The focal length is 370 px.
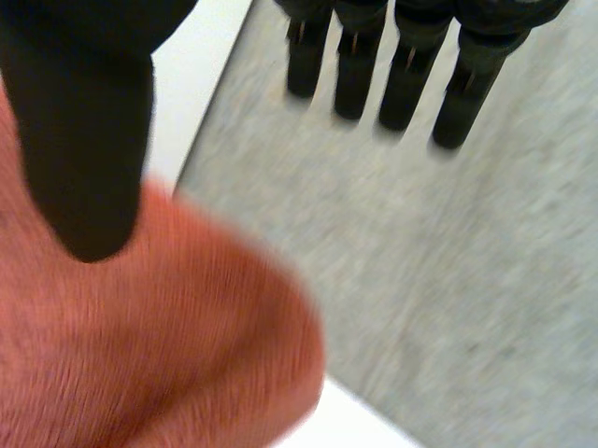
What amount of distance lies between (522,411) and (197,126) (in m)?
0.77

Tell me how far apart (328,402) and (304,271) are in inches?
8.27

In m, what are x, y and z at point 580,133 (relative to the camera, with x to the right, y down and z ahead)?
(0.349, -0.108, 0.447)

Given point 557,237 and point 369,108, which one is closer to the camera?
point 557,237

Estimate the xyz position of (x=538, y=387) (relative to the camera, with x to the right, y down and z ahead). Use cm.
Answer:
(28.7, 19.7, 43.0)

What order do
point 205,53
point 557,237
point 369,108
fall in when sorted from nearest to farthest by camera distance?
point 557,237 < point 369,108 < point 205,53

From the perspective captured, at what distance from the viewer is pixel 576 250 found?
0.43 metres

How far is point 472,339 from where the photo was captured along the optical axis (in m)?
0.48

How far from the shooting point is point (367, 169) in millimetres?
596

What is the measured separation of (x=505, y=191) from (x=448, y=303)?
16.6 cm

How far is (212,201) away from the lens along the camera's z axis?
780mm

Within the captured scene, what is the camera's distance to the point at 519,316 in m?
0.45

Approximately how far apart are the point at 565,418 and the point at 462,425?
0.11 m

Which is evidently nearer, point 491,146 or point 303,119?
point 491,146

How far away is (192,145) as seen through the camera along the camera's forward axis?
2.762 ft

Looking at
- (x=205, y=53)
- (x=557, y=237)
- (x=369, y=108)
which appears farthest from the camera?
(x=205, y=53)

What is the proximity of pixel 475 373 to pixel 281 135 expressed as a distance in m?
0.50

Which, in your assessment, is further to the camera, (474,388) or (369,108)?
(369,108)

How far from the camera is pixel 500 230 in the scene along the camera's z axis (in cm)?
47.8

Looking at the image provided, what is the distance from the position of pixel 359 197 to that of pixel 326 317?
201mm

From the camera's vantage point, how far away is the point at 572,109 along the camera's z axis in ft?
1.49

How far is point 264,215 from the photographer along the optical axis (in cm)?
69.6

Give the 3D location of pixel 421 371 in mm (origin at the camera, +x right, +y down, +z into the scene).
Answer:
(173, 206, 502)
